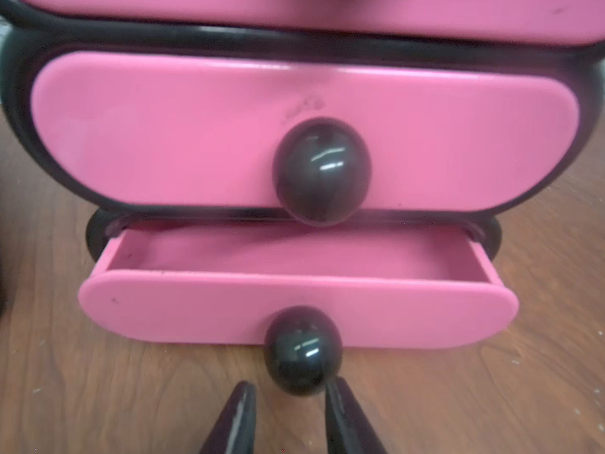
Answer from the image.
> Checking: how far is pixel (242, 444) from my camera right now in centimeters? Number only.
6.6
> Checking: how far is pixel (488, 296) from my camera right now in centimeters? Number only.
11.7
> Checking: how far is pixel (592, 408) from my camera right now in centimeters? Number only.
14.0
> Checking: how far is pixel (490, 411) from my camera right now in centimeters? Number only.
13.4
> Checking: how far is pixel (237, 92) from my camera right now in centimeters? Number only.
8.1
